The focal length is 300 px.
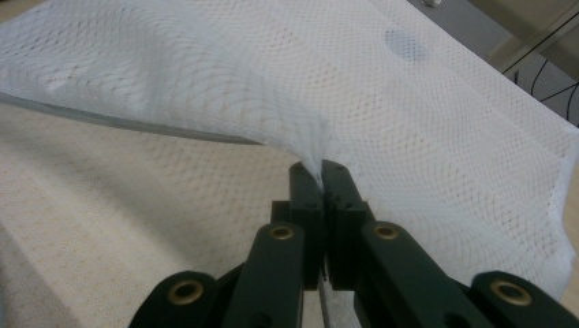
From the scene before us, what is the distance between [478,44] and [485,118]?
191.0 centimetres

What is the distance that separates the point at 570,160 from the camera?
0.310 m

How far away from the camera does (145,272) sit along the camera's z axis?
0.490 ft

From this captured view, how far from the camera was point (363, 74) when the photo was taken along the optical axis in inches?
10.85

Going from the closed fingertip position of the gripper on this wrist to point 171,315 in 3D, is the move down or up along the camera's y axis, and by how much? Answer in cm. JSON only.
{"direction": "down", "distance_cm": 1.9}

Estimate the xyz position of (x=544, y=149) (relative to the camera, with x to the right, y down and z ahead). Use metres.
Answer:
(0.267, -0.015, 0.308)

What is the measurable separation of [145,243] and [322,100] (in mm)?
165

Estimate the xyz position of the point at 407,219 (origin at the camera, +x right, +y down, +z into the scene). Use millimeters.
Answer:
(81, 38, 203)

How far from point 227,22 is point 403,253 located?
9.81 inches

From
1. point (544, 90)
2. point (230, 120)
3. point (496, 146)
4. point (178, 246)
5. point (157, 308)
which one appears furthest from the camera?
point (544, 90)

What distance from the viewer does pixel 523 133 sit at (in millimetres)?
311

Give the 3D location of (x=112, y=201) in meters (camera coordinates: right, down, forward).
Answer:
(-0.095, 0.020, 0.160)

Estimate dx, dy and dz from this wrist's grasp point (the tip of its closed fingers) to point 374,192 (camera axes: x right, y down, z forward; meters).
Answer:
(0.052, 0.014, 0.099)

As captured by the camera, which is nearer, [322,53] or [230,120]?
[230,120]

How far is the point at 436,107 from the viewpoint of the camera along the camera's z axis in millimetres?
287

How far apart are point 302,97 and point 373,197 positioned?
9.6cm

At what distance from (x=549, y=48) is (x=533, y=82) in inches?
19.49

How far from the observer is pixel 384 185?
8.56 inches

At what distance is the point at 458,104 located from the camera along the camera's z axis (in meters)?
0.300

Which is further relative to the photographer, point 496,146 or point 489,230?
point 496,146

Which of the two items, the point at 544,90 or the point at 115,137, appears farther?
the point at 544,90

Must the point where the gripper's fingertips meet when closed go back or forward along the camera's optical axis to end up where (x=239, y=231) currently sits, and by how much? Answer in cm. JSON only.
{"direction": "forward", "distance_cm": 6.1}

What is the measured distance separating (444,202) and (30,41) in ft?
0.982

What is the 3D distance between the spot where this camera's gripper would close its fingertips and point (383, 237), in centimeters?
4.7

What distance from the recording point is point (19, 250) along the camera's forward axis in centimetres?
13.8

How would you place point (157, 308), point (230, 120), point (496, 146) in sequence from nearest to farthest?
point (157, 308)
point (230, 120)
point (496, 146)

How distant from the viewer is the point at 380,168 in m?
0.224
